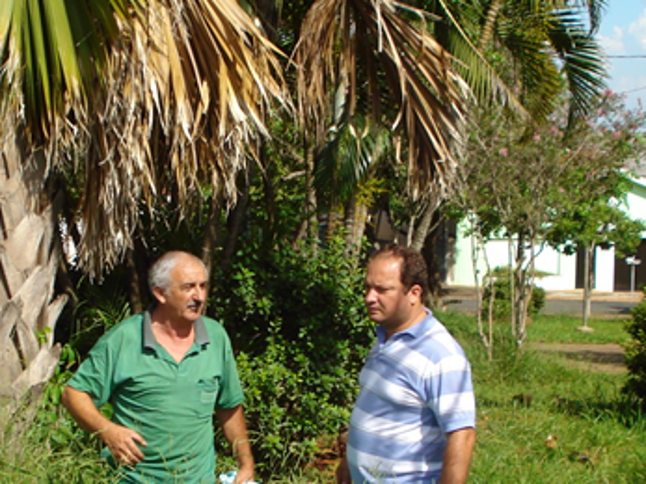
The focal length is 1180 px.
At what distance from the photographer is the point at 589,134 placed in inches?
701

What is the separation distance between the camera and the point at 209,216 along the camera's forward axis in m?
7.42

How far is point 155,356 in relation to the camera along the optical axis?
4.37 metres

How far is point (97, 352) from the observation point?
438 centimetres

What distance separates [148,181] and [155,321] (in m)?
1.24

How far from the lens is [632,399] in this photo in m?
10.1

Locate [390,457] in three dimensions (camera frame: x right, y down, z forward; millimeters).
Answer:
(237, 763, 4176)

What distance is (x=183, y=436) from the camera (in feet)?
14.3

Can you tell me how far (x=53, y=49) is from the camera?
4.83m

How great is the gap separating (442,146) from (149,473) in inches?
121

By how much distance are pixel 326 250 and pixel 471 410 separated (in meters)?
3.75

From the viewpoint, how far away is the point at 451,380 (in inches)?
159

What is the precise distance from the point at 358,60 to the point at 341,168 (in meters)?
1.89

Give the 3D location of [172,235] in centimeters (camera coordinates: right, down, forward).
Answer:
(-100, -4, 785)

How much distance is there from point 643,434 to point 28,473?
5.70m

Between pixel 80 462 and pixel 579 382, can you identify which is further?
pixel 579 382

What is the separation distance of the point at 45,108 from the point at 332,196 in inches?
142

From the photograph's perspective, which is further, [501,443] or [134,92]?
[501,443]

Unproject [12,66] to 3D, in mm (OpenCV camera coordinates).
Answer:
(-1234, -696, 4703)

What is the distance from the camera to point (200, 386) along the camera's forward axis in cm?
445

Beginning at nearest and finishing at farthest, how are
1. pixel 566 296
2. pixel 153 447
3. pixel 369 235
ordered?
pixel 153 447
pixel 369 235
pixel 566 296

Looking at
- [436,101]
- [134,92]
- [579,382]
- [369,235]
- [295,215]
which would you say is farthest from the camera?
[369,235]

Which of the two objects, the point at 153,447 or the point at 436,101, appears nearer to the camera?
the point at 153,447
